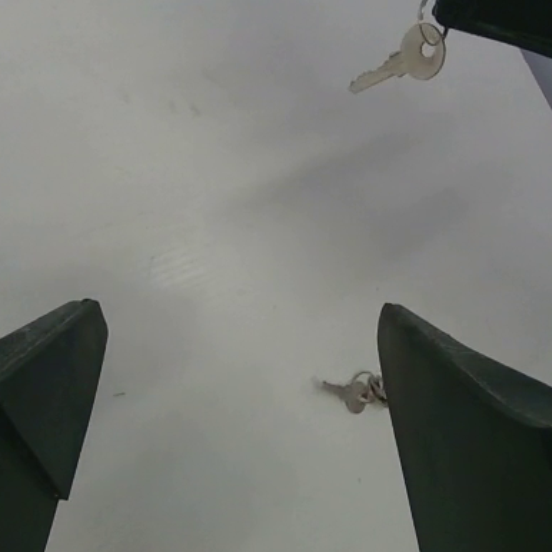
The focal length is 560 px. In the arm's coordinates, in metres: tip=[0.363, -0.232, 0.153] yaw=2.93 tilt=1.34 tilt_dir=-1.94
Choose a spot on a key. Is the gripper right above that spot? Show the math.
Key: at (401, 59)
Going straight down, the gripper lands at: (82, 388)
Offset right in the picture: about 0.059 m
Offset up in the picture: about 0.106 m
Picture right, in the arm's axes = (cos(yaw), sin(yaw)) = (cos(2.93), sin(2.93)) = (-0.978, 0.210)
Picture up, in the arm's axes = (-sin(yaw), cos(yaw)) = (-0.210, -0.978)
Move = offset right * picture right + offset up * picture up = 0.059 * (-0.978, 0.210) + 0.106 * (-0.210, -0.978) = (-0.080, -0.091) m
New position = tip + move = (0.363, -0.232) + (-0.080, -0.091) = (0.283, -0.323) m
Length of the move = sqrt((-0.080)^2 + (-0.091)^2) = 0.121 m
Lined up (within 0.02 m)? 0.121 >= 0.02, so no
